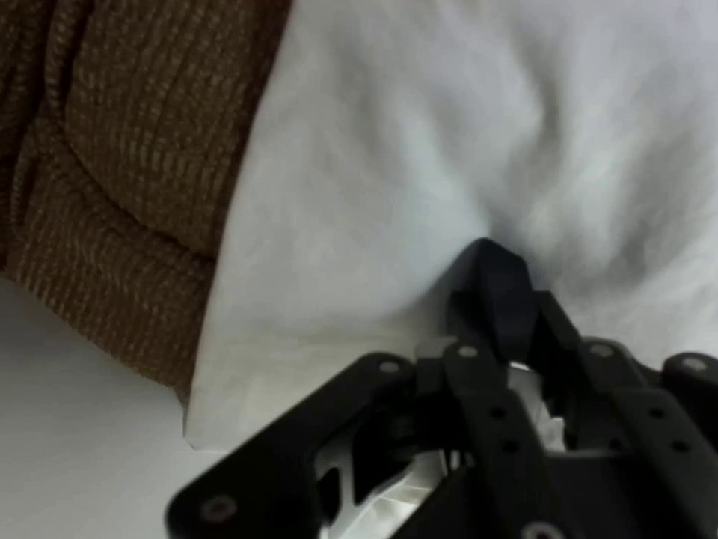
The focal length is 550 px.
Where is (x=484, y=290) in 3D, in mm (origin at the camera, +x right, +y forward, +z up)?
(33, 143, -5)

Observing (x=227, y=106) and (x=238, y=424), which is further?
(x=238, y=424)

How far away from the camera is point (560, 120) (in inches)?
5.08

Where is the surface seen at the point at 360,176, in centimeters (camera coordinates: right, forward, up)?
(0.0, 14.2, 2.4)

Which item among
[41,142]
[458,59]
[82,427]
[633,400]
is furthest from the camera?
[82,427]

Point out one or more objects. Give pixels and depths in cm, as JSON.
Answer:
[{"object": "slim black oblong remote", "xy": [505, 295], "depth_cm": 14.0}]

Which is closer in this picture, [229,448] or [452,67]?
[452,67]

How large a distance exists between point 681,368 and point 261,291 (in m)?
0.108

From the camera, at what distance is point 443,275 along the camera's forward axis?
0.152 metres

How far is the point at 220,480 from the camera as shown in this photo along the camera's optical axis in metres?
0.089

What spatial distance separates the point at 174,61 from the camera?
5.78 inches

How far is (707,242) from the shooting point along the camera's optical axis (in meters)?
0.133

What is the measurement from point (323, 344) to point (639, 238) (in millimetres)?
93

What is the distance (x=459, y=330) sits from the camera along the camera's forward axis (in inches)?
5.53

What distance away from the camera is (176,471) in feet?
1.106

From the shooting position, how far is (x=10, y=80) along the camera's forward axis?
6.96 inches

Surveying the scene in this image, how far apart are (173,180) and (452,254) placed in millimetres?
80
